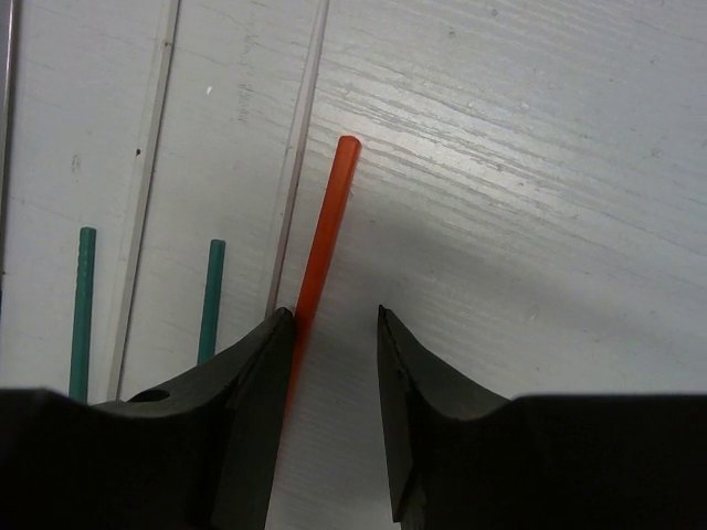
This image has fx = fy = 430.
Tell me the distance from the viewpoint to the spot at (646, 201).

Depth: 13.7 centimetres.

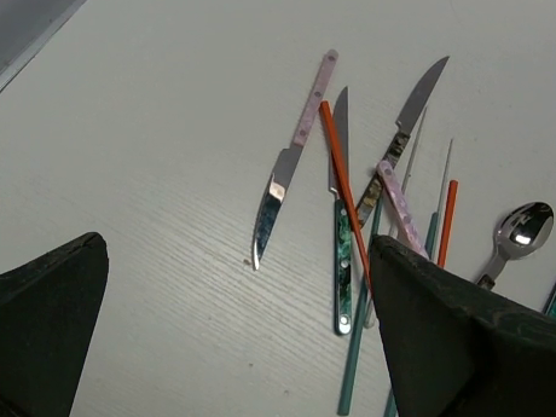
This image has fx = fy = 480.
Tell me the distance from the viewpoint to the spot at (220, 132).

Depth: 42.1 centimetres.

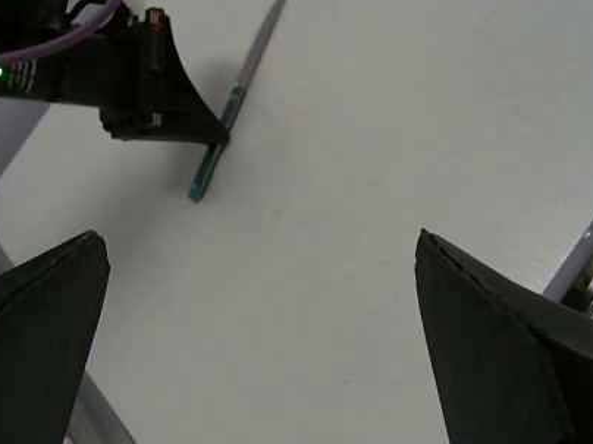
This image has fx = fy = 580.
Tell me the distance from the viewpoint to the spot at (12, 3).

Depth: 36.0 centimetres.

